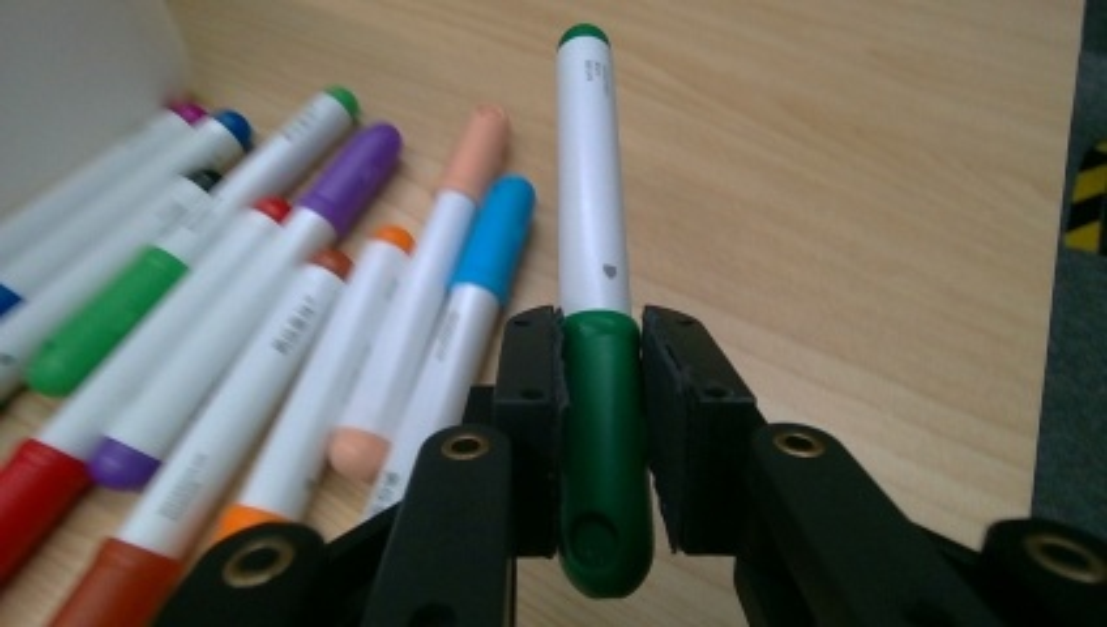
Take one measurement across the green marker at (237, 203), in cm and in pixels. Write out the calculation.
True span ~ 13.1 cm
Opposite edges: (33, 385), (355, 99)
Span in pixels = sqrt((355 - 33)**2 + (385 - 99)**2) = 431 px
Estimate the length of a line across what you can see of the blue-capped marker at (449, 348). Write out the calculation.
True span ~ 1.5 cm
Opposite edges: (431, 341), (482, 361)
Span in pixels = sqrt((482 - 431)**2 + (361 - 341)**2) = 55 px
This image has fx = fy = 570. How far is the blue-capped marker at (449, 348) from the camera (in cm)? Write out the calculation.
Distance = focal length * true span / span in pixels = 570 * 1.5 / 55 = 15.5 cm
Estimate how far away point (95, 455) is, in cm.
13.7
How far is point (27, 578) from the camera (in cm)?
13.4
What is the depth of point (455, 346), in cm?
15.0
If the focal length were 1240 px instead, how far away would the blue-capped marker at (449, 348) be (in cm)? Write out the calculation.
Distance = focal length * true span / span in pixels = 1240 * 1.5 / 55 = 33.8 cm
